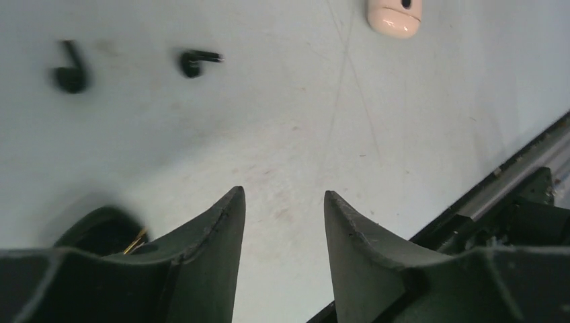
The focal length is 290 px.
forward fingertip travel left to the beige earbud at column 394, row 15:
169 mm
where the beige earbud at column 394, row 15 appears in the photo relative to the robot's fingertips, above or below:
above
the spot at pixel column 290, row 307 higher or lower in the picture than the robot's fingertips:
lower
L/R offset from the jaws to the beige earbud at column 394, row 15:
right 95 mm
